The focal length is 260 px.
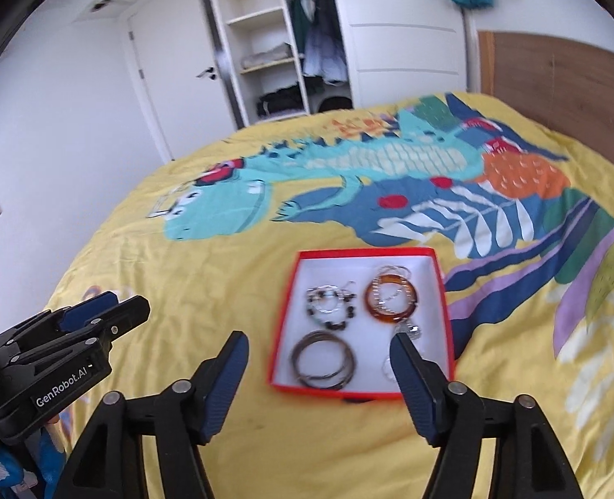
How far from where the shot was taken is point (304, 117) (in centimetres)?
110.2

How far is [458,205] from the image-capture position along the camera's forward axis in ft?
1.46

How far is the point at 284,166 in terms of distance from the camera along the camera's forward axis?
72.6 cm

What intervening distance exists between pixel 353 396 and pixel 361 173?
1.650 feet

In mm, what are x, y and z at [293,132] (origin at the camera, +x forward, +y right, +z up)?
(982, -57, 481)

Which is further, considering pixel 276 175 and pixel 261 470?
pixel 276 175

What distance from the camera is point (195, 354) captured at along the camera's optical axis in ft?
1.10

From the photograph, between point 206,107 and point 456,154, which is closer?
point 456,154

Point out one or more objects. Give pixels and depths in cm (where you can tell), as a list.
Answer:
- red box (286, 323): 32.5 cm
- open wardrobe (280, 55): 126.0 cm
- wooden headboard (564, 80)

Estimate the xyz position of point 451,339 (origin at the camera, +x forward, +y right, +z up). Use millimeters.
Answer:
(241, 160, -97)

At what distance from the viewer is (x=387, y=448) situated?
19.5cm

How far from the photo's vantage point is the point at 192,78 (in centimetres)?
158.0

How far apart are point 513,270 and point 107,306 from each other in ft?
1.62

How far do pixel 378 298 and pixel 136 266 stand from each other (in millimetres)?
553

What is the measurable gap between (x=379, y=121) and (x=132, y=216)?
38.88 inches

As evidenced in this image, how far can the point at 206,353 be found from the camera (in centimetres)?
33.4

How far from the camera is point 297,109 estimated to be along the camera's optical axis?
1.50m

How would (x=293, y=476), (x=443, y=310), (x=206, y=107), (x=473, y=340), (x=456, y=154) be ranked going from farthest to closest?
1. (x=206, y=107)
2. (x=456, y=154)
3. (x=443, y=310)
4. (x=473, y=340)
5. (x=293, y=476)
